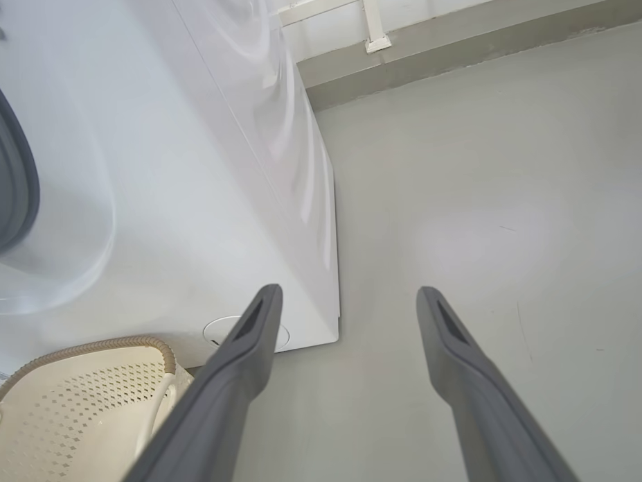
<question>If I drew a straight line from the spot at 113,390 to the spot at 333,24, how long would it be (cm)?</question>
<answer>96.2 cm.</answer>
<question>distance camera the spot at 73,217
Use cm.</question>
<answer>30.5 cm.</answer>
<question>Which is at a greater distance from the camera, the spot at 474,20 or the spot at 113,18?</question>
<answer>The spot at 474,20.</answer>
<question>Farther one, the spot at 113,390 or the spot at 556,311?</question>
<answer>The spot at 113,390.</answer>
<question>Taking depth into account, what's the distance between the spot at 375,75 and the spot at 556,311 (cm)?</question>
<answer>72.8 cm.</answer>
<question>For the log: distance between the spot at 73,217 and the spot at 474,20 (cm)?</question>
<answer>103.3 cm.</answer>
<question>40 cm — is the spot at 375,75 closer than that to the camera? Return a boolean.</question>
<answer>False</answer>
